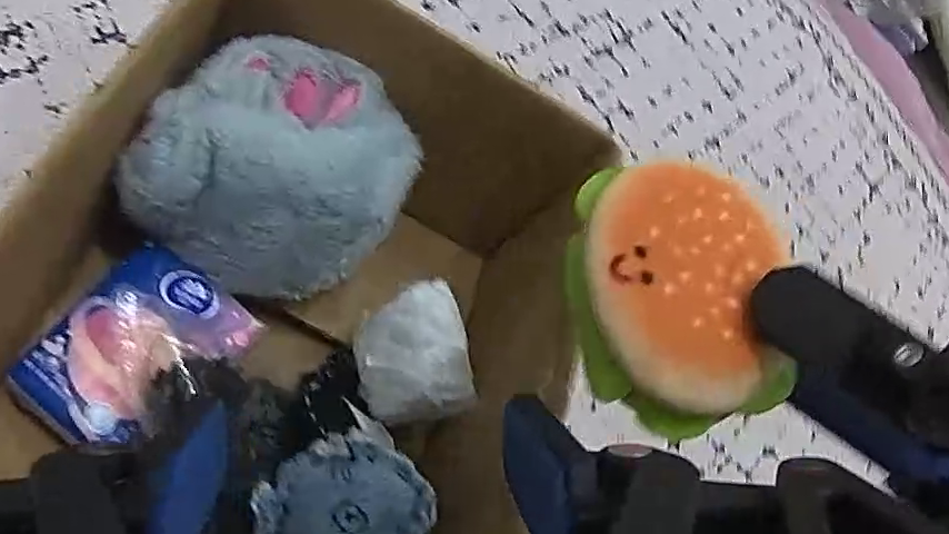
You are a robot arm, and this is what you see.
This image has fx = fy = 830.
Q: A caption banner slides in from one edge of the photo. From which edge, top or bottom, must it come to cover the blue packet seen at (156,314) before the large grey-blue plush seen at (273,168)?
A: bottom
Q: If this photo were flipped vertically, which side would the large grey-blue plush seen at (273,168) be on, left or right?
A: left
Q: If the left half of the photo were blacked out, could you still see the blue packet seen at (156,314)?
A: no
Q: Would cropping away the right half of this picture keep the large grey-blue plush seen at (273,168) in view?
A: yes
